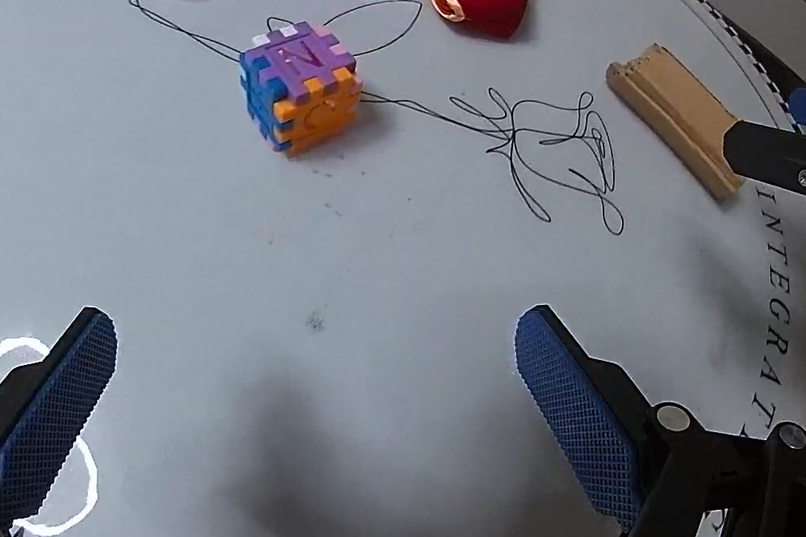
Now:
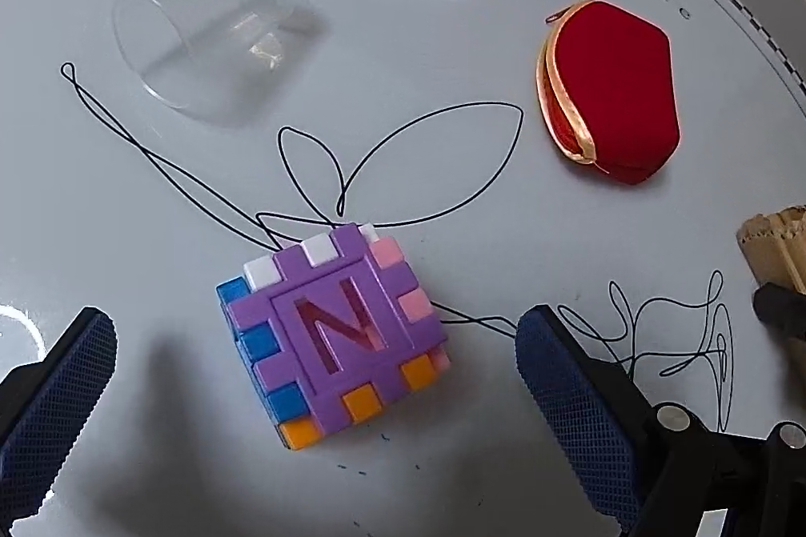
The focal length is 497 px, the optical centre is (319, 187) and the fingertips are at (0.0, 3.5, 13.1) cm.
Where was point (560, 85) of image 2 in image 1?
out of view
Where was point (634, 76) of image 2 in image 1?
out of view
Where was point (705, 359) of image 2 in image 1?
[581, 141]
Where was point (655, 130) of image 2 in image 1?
out of view
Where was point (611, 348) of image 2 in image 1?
[495, 123]
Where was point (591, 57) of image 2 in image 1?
out of view
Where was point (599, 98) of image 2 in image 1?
out of view
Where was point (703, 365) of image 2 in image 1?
[580, 144]
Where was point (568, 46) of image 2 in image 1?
out of view
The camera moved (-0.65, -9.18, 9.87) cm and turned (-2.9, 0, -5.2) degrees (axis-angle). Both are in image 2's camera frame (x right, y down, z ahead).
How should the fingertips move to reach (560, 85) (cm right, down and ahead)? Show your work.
In image 1: out of view, so can't triangulate
Estimated depth: about 16.4 cm
Right of the camera: about 8.9 cm
Down from the camera: about -3.8 cm
Offset = (right, down, depth) - fingertips = (8.9, -3.8, 16.4) - (0.0, 3.5, 13.1) = (8.9, -7.3, 3.3) cm
Between the fingers? no
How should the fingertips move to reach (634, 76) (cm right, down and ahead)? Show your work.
In image 1: out of view, so can't triangulate
Estimated depth: about 16.2 cm
Right of the camera: about 12.3 cm
Down from the camera: about -4.4 cm
Offset = (right, down, depth) - fingertips = (12.3, -4.4, 16.2) - (0.0, 3.5, 13.1) = (12.3, -7.9, 3.1) cm
Between the fingers? no
